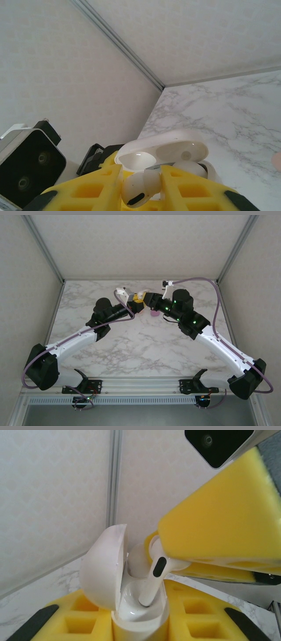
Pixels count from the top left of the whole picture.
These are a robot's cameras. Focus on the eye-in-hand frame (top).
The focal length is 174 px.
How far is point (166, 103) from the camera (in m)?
0.80
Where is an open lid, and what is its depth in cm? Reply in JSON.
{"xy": [166, 150], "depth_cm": 9.8}
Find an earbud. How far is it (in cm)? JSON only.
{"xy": [136, 186], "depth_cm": 8.5}
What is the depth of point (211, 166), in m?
0.09
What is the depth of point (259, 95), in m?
0.49
